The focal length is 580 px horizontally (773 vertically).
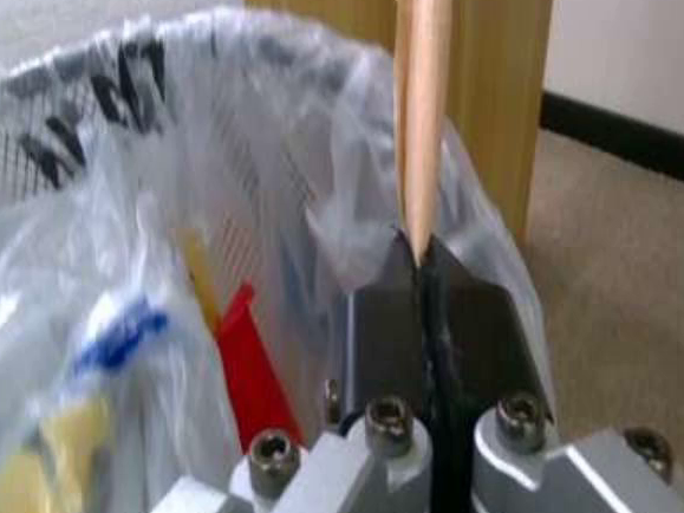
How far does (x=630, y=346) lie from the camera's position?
1.918 ft

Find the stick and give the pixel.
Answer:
(424, 27)

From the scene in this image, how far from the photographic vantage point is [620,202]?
0.748 m

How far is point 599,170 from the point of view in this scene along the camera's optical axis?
31.49 inches

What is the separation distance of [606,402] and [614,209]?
0.272 meters

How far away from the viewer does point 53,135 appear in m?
0.218

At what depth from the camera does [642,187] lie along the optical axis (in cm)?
77.1

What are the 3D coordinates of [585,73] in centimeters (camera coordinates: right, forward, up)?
(34.1, 79.3, 19.1)

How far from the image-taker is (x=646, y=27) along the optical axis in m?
0.720

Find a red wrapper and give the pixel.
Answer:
(254, 371)

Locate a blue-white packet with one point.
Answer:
(34,383)

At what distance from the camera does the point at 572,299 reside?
635 mm

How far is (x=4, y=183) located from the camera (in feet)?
0.706

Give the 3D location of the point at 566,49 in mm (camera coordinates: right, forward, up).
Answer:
(316, 799, 218)
